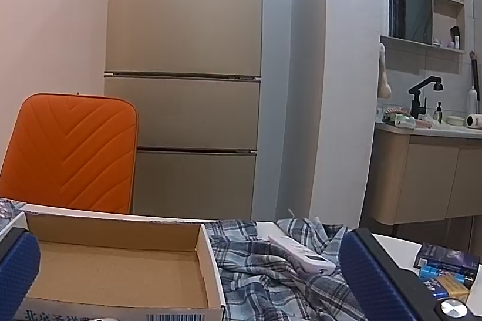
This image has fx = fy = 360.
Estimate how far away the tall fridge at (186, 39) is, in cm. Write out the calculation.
True size ≈ 50.4 cm
Edges: (107, 35), (261, 43)
Apparent size = sqrt((261 - 107)^2 + (43 - 35)^2) = 154 px
Depth = focal length * true size / apparent size = 360 * 50.4 / 154 = 117.8 cm
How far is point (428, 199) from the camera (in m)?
1.286
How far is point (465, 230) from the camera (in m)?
1.584
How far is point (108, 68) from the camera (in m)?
1.144
